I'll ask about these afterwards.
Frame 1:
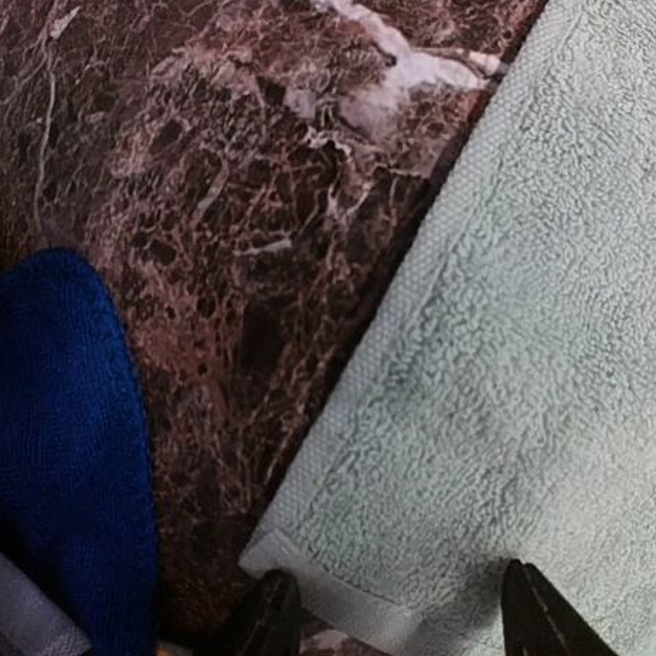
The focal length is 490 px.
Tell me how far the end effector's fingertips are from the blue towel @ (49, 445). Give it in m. 0.079 m.
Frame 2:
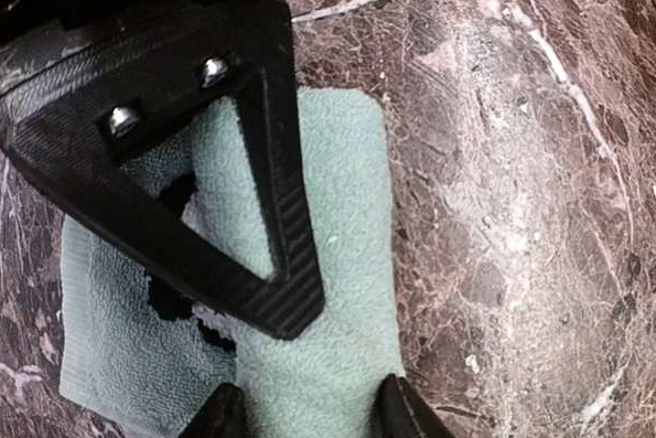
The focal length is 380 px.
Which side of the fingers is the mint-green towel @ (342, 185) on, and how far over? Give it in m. Right by 0.007 m.
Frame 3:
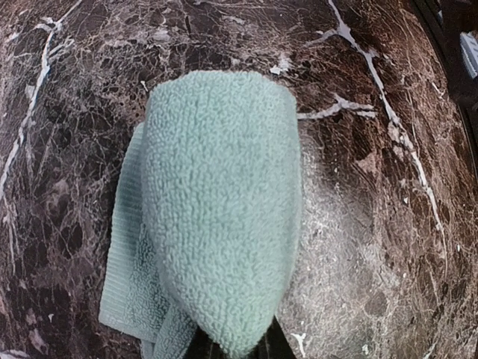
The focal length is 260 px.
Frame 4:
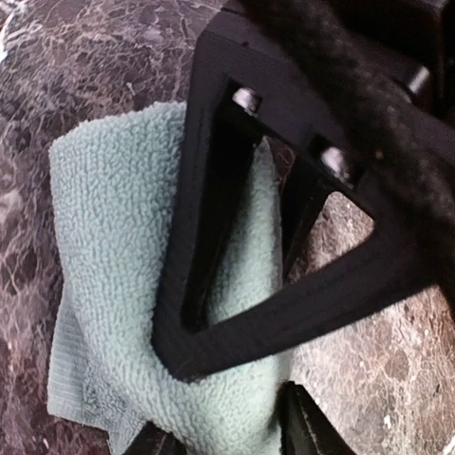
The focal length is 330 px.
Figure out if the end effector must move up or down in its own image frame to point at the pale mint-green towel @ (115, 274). Up.
